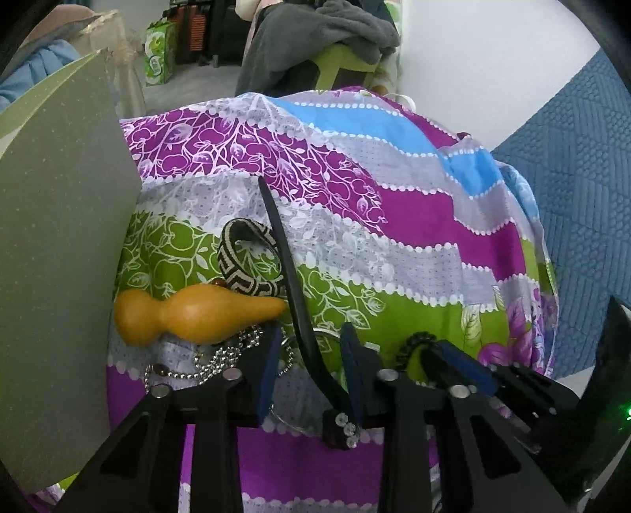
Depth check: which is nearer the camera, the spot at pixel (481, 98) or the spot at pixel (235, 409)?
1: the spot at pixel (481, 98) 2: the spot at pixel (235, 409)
2: the spot at pixel (235, 409)
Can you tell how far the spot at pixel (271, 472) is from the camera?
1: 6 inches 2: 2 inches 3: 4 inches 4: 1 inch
3: 4 inches
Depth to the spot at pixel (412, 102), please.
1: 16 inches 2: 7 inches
1: 16 inches
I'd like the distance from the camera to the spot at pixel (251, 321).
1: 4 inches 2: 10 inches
1: 4 inches
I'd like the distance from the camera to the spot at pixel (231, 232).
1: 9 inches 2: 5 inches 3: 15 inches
2: 5 inches
